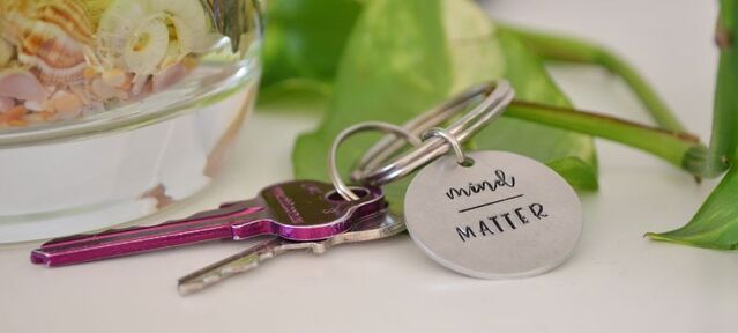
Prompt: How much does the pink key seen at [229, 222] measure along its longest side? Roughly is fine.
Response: About 2 in, I think.

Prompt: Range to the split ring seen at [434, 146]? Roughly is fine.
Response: 10 in or so.

